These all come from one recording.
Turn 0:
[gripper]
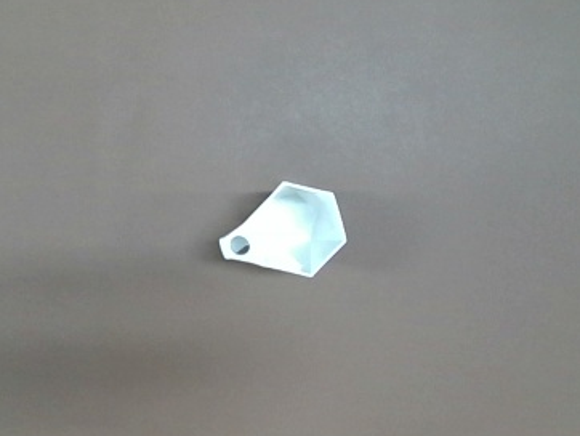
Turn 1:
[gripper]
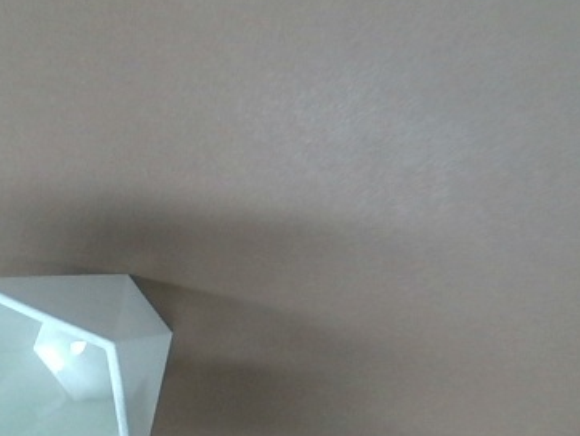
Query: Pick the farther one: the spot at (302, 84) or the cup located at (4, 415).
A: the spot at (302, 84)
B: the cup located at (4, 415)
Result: A
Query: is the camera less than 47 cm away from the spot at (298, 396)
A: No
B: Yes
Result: B
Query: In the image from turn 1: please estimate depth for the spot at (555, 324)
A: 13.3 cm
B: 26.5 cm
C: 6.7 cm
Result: B
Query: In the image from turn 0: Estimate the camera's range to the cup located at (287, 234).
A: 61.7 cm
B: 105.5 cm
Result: A
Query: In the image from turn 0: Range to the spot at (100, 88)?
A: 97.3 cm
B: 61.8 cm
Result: B
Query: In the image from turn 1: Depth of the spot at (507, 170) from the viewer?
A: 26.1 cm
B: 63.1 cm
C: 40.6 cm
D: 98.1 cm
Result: A
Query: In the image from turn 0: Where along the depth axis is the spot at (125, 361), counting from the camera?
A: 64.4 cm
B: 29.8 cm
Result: A
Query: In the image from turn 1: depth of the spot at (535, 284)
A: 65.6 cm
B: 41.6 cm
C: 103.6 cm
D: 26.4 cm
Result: D
